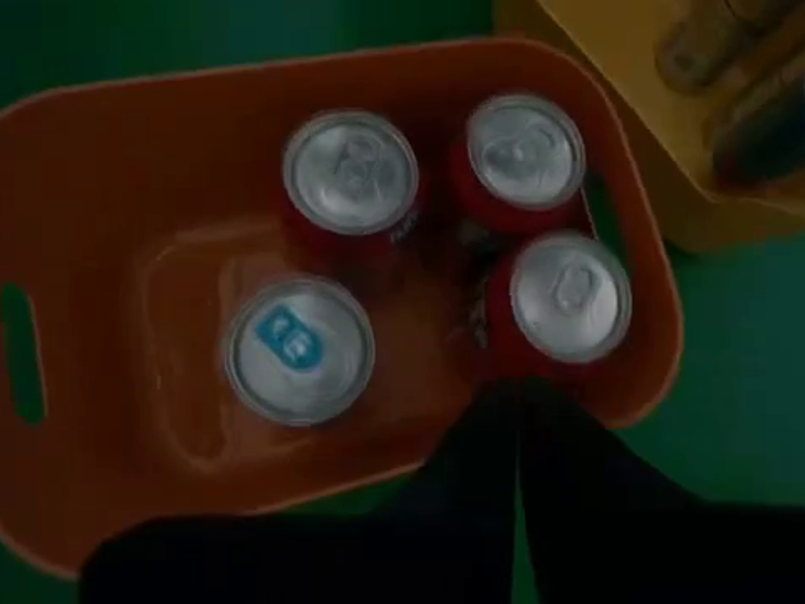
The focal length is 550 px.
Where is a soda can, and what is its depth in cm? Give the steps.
Pixel: (297, 344)
Endpoints: (248, 405), (353, 299)
Apparent size = √((353 - 248)² + (405 - 299)²) = 149 px
Physical size ≈ 5.3 cm
Distance = focal length × physical size / apparent size = 550 × 5.3 / 149 = 19.6 cm
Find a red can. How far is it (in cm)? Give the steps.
Pixel: (517, 158)
Endpoints: (515, 94), (519, 233)
Apparent size = √((519 - 515)² + (233 - 94)²) = 139 px
Physical size ≈ 6.4 cm
Distance = focal length × physical size / apparent size = 550 × 6.4 / 139 = 25.3 cm
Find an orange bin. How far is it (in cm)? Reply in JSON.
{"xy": [114, 198], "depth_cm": 27.7}
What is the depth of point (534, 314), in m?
0.23
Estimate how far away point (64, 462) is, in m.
0.23
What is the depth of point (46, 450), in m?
0.22
